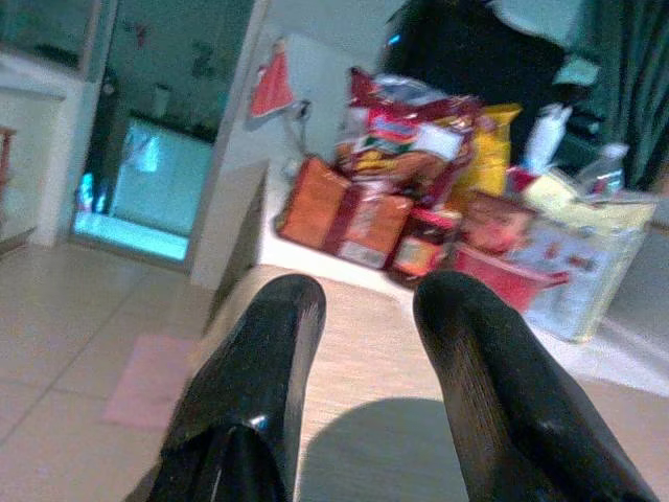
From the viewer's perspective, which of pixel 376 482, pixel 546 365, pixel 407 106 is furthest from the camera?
pixel 407 106

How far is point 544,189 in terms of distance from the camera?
635mm

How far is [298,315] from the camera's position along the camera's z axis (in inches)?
3.12

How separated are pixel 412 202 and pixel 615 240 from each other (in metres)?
0.270

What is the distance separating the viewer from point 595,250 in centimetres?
57.5

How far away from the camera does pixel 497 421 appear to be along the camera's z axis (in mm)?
62

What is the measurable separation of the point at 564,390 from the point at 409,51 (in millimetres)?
852

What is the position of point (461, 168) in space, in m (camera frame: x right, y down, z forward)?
(0.168, -0.113, 0.593)

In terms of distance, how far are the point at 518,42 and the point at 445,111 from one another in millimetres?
373

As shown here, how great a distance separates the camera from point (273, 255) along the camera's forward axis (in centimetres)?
52.7

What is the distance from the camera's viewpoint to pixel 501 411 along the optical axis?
0.199ft

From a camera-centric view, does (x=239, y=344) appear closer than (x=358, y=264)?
Yes

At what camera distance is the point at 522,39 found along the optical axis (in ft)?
2.692

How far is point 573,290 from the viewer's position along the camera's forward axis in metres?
0.593

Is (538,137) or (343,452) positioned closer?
(343,452)

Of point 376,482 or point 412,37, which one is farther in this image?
point 412,37

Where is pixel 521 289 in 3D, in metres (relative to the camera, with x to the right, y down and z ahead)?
(0.223, 0.048, 0.528)

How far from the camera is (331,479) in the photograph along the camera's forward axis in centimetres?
20.0

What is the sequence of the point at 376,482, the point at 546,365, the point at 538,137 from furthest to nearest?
the point at 538,137 > the point at 376,482 > the point at 546,365

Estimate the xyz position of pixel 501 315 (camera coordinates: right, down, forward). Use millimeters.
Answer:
(28, 11, 75)

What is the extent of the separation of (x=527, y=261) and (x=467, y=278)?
0.580 m

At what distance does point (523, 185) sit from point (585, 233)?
0.412 ft

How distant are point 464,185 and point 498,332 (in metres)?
0.580
